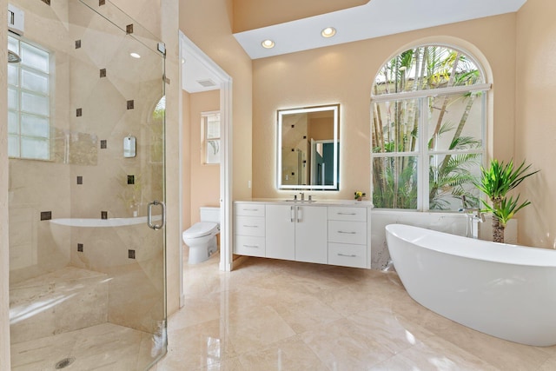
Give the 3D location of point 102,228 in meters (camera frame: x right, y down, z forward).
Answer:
(-1.28, 0.32, 1.71)

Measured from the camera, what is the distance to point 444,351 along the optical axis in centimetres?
152

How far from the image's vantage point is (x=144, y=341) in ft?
5.09

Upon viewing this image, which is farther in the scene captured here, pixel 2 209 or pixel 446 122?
pixel 446 122

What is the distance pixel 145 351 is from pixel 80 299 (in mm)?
603

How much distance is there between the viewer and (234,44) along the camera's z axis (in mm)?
2986

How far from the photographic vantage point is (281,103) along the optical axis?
3371 mm

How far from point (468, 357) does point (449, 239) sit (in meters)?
1.30

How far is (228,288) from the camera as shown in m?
2.43

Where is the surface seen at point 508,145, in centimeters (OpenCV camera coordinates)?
(258, -45, 262)

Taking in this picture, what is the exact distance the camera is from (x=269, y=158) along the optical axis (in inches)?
135

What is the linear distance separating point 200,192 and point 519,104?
4.27 m

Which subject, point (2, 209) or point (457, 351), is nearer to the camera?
point (2, 209)

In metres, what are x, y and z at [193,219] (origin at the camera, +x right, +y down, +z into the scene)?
(-1.43, 0.57, 3.95)

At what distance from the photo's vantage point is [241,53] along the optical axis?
10.4ft

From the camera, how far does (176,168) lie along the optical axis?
2.02 metres

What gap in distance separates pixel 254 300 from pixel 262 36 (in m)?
3.05

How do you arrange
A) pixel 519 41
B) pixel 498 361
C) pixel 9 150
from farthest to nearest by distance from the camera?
pixel 519 41, pixel 498 361, pixel 9 150

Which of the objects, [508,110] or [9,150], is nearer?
[9,150]

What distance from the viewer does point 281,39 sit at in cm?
301

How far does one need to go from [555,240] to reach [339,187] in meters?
2.01

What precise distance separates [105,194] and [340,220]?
7.11ft

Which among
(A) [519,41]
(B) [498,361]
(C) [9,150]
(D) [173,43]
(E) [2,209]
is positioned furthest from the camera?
(A) [519,41]
